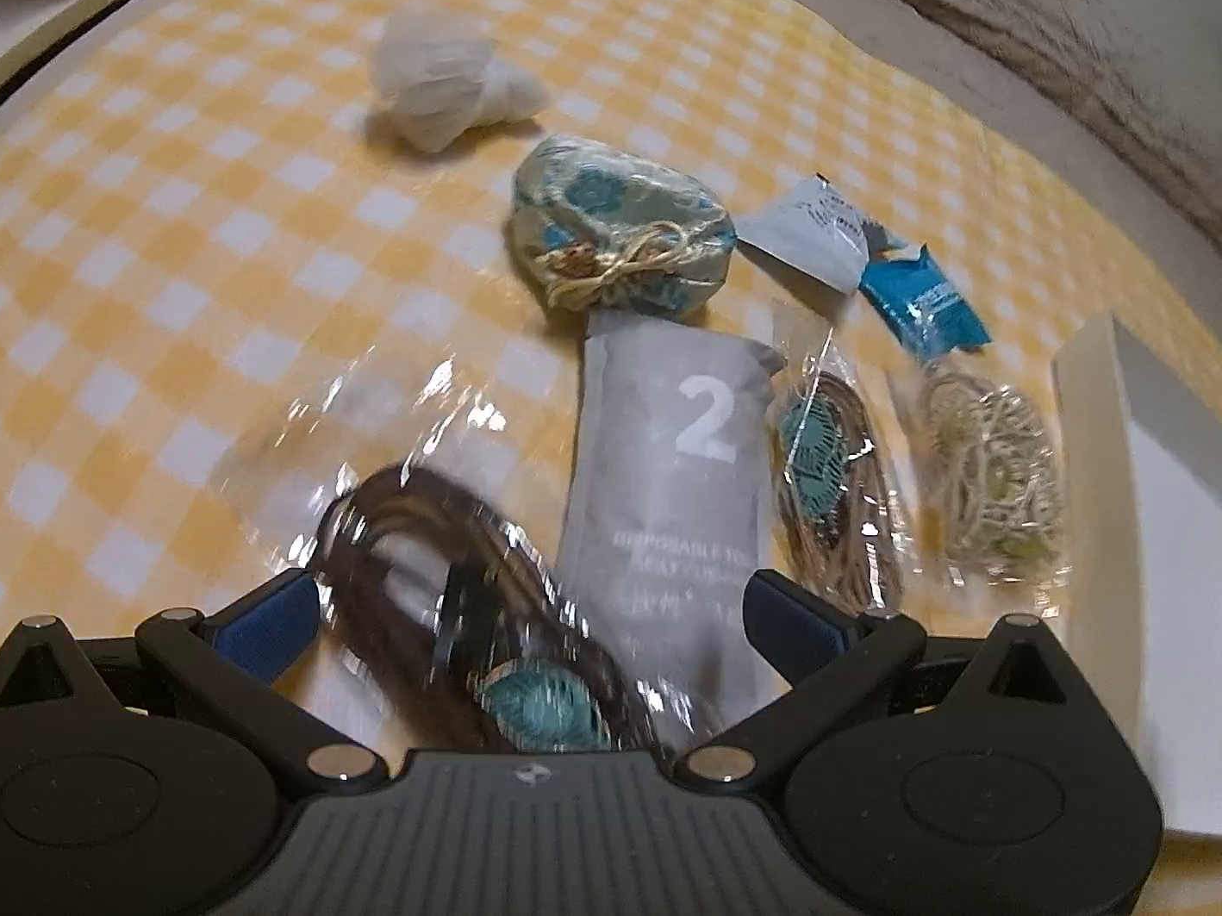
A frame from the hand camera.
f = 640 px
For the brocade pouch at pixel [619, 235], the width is 85 millimeters.
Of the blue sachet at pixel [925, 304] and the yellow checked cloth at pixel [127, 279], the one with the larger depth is the blue sachet.
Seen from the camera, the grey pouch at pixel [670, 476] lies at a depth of 190 millimeters.
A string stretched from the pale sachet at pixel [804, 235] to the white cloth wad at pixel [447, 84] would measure 172 millimeters.
